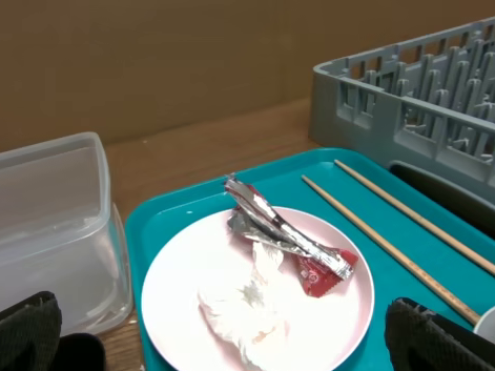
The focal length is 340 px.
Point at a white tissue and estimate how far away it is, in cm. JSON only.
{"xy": [243, 316], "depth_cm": 26.9}
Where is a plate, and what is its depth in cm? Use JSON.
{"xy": [206, 255], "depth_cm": 32.7}
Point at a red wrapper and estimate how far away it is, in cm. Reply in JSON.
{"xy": [318, 277], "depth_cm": 27.8}
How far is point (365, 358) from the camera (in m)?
0.24
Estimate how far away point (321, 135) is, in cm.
50.0
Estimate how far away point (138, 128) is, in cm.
59.7
